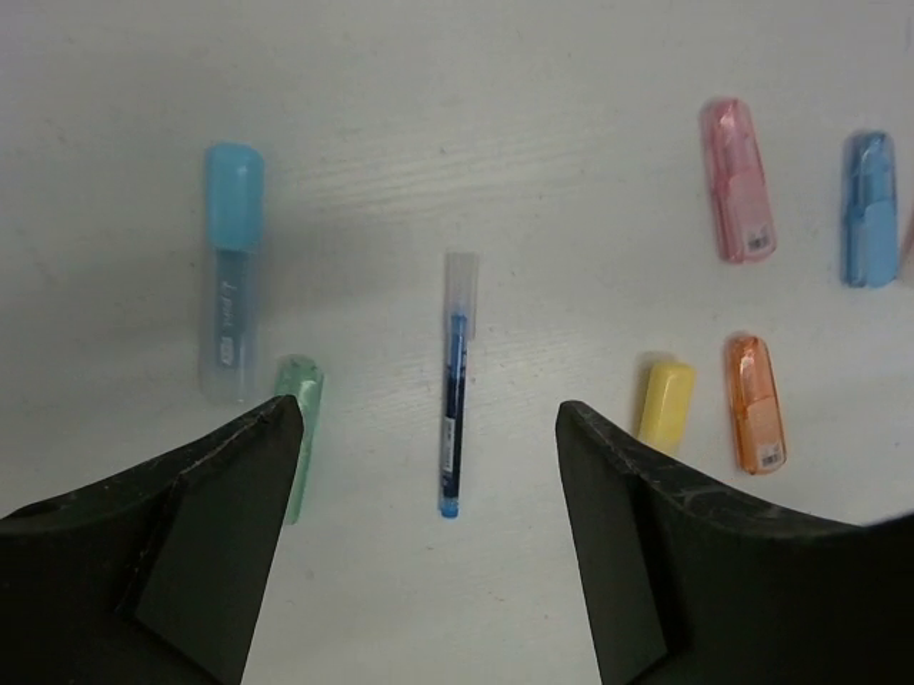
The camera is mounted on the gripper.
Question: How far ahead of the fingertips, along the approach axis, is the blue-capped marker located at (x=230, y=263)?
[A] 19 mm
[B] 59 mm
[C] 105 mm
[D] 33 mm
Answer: C

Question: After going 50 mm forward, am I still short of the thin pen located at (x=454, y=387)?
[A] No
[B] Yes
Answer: B

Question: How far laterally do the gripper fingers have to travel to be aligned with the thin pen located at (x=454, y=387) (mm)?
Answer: 9 mm right

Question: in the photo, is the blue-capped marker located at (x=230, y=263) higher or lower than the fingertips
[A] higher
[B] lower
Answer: A

